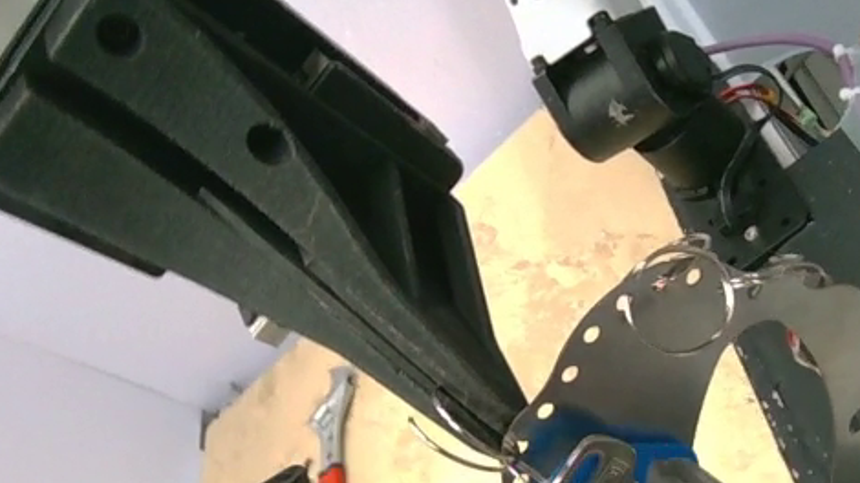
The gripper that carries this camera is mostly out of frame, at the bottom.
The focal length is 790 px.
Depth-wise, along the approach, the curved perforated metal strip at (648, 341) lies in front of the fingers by 3.2 cm.
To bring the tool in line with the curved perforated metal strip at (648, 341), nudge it right.
